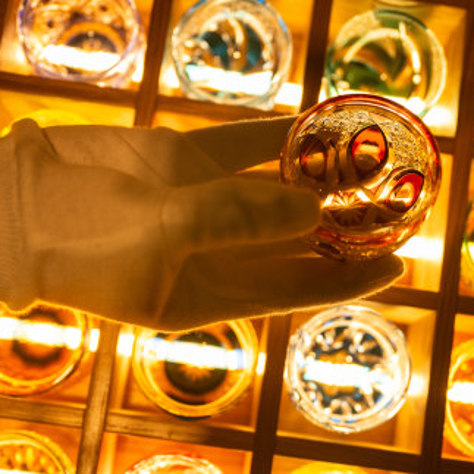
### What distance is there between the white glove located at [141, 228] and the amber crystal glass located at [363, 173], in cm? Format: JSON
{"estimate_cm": 11.1}

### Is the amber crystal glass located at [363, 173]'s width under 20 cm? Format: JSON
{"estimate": true}

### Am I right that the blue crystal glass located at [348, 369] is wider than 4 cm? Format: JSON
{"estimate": true}

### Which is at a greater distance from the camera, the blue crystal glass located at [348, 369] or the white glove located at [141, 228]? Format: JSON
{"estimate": "blue crystal glass"}

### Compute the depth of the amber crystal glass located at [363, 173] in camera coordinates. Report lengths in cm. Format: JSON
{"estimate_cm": 47.5}

